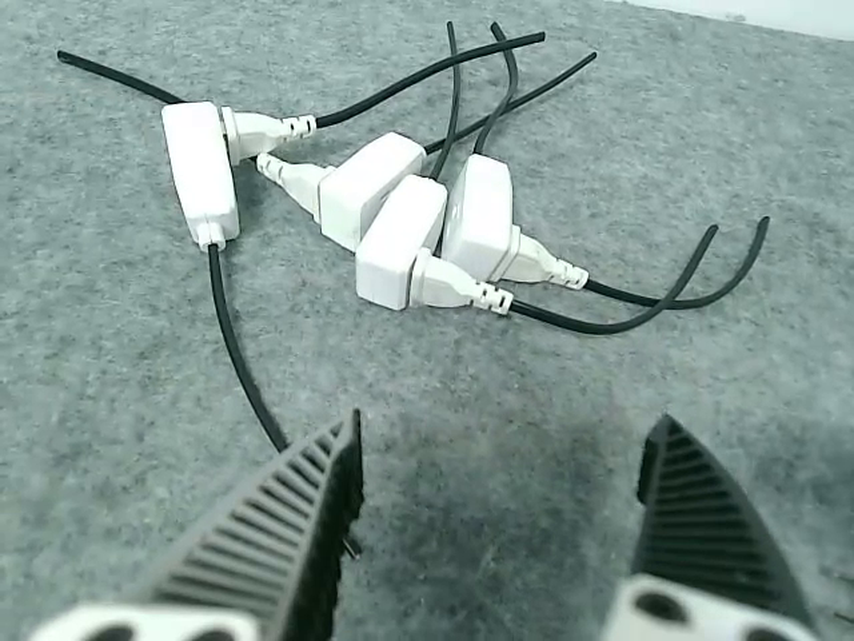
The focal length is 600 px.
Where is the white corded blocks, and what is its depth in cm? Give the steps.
Pixel: (400, 233)
Edges: (371, 300), (427, 181)
Size in the image = √((427 - 371)² + (300 - 181)²) = 132 px
Actual size ≈ 4.5 cm
Depth = focal length × actual size / size in the image = 600 × 4.5 / 132 = 20.5 cm
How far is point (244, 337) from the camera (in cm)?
19.6
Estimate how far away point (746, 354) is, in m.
0.221
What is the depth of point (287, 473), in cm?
10.3
